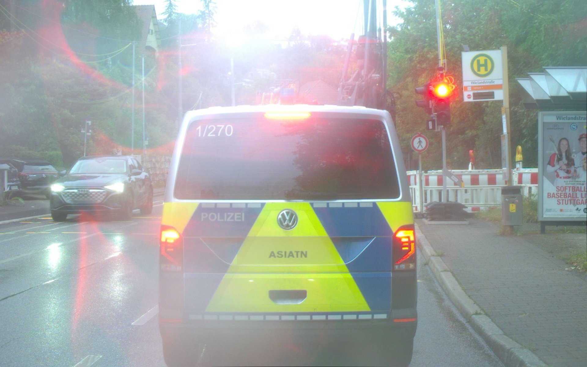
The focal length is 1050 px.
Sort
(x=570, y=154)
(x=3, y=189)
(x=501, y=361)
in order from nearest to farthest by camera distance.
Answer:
(x=501, y=361) < (x=570, y=154) < (x=3, y=189)

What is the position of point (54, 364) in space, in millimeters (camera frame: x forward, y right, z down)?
(8135, -1840, 1426)

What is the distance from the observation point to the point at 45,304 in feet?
37.3

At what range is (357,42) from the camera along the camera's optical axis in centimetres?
5738

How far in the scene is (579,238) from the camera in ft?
59.3

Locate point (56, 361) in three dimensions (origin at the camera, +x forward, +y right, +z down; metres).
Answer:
(8.24, -1.85, 1.42)

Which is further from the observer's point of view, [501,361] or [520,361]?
[501,361]

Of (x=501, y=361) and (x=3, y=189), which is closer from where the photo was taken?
(x=501, y=361)

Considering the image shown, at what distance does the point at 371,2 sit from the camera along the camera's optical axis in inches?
2271

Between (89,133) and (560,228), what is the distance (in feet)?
85.8

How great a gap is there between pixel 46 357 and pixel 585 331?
4.55 m

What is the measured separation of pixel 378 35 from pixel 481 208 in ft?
112

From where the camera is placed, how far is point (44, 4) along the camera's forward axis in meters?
45.2

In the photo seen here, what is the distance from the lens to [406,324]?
274 inches

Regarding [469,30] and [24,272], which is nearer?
[24,272]

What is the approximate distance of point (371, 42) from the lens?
5769 centimetres

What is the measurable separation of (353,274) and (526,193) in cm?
1265

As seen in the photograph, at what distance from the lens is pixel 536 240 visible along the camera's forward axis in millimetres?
17751

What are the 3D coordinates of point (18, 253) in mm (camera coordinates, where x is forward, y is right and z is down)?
(16937, -4415, 1192)

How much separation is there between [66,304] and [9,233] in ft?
35.4

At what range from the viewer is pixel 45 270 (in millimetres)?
14614

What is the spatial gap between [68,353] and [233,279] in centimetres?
223

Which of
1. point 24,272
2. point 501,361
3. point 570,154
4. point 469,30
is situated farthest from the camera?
point 469,30
